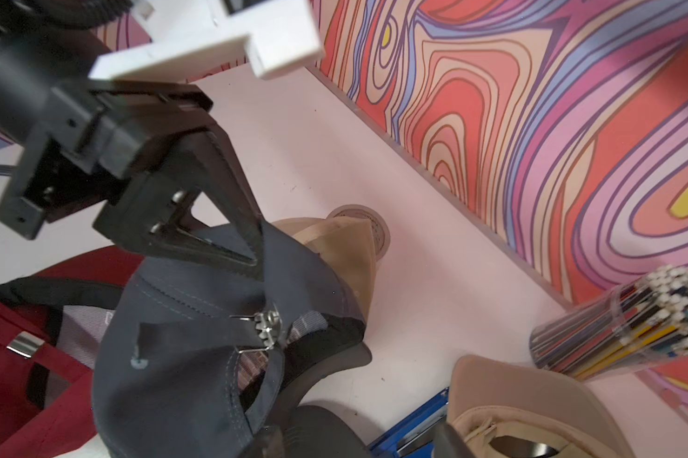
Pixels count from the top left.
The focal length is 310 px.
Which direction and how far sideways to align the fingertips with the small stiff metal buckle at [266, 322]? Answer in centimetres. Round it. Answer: Left by 5 cm.
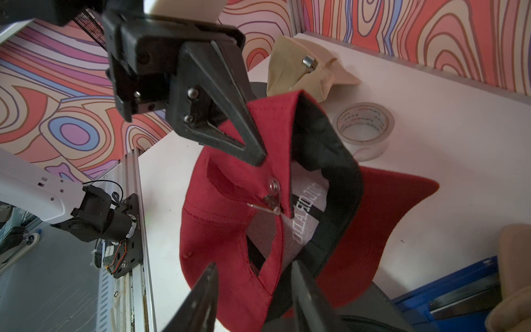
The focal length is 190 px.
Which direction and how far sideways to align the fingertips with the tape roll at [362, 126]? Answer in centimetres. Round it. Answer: Right by 22 cm.
